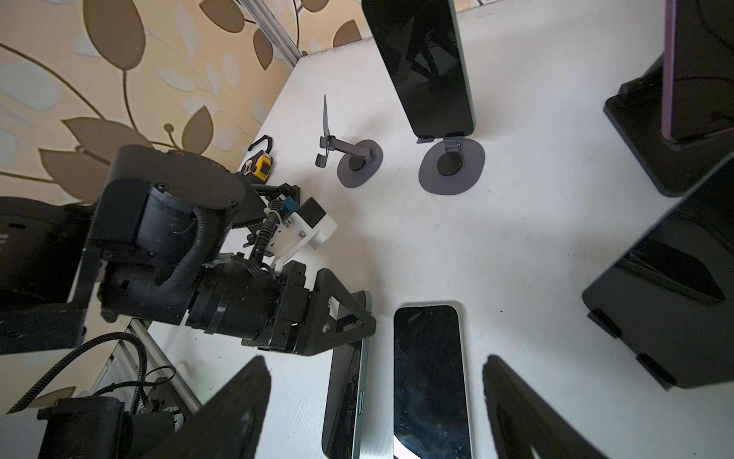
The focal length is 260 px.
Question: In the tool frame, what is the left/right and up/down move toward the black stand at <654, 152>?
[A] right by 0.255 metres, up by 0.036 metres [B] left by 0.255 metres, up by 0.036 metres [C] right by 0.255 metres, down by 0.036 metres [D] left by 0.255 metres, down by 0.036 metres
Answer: A

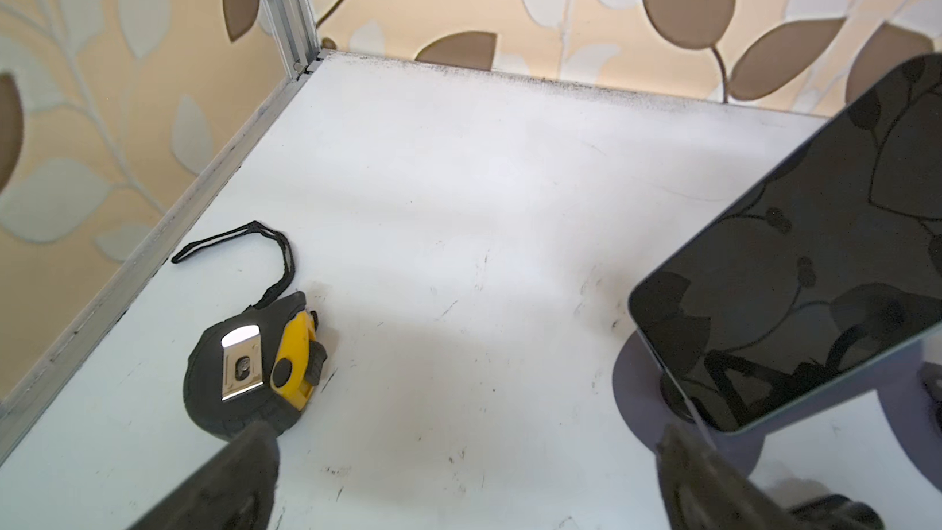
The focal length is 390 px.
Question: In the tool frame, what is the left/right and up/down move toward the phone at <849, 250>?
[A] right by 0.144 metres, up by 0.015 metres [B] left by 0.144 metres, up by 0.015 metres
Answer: A

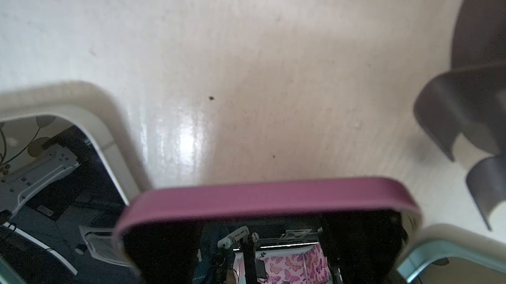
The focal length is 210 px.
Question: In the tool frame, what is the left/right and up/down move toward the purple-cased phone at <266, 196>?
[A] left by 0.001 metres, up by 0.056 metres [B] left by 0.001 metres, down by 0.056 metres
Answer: A

